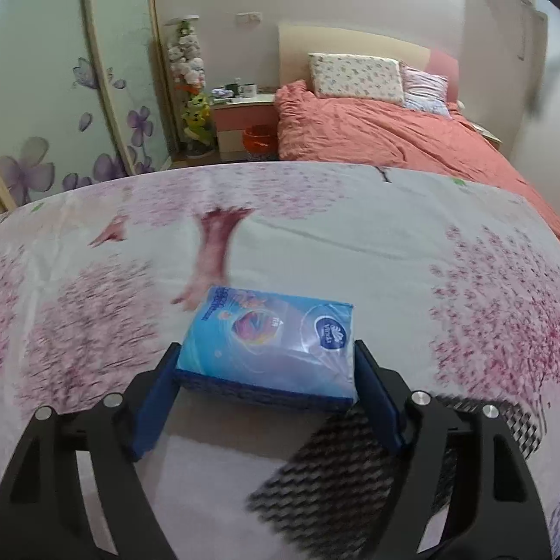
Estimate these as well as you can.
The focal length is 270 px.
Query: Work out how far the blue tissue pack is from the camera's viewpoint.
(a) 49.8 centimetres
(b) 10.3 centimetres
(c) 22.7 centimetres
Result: (b)
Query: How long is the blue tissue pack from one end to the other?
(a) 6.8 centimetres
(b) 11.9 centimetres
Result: (a)
